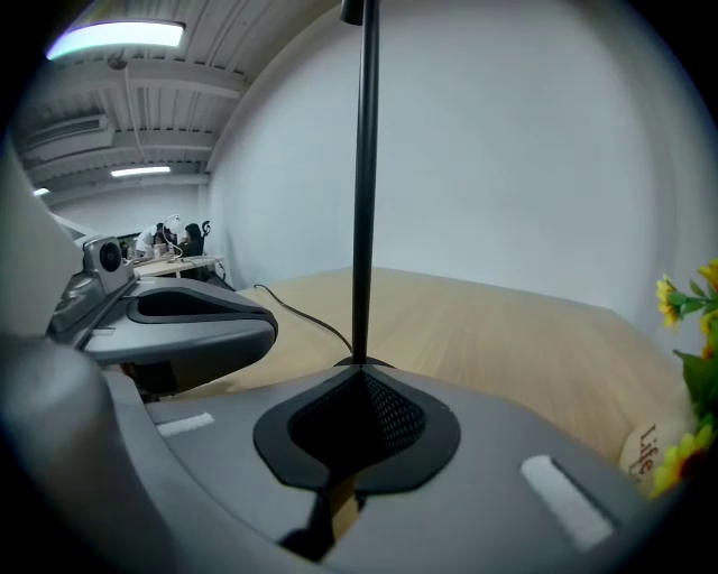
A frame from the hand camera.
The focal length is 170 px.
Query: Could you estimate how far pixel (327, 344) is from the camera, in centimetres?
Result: ~20.1 cm
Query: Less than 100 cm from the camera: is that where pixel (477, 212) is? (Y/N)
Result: Y
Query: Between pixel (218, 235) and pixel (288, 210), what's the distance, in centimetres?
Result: ~264.7 cm
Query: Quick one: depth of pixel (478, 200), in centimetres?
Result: ~44.9 cm
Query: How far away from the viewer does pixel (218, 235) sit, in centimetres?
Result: ~257.2 cm
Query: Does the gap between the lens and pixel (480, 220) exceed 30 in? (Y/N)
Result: N
